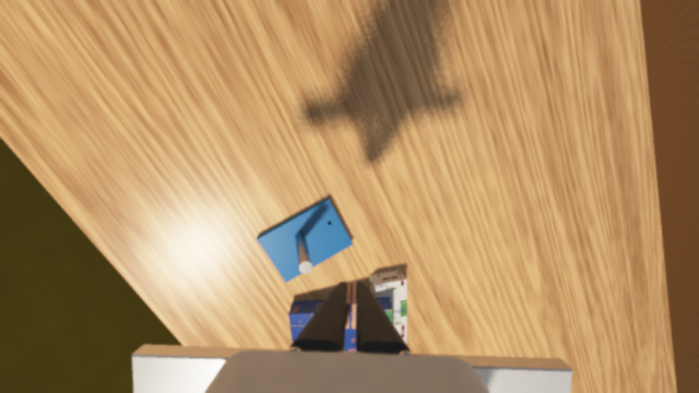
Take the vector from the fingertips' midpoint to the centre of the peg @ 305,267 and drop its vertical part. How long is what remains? 2.5 cm
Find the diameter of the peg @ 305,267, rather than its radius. 1.0 cm
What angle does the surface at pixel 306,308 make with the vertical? 2°
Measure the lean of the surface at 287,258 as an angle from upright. 90°
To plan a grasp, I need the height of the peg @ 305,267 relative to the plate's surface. 6.4 cm
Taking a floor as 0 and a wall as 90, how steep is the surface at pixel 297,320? 14°
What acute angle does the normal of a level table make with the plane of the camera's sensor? 71°
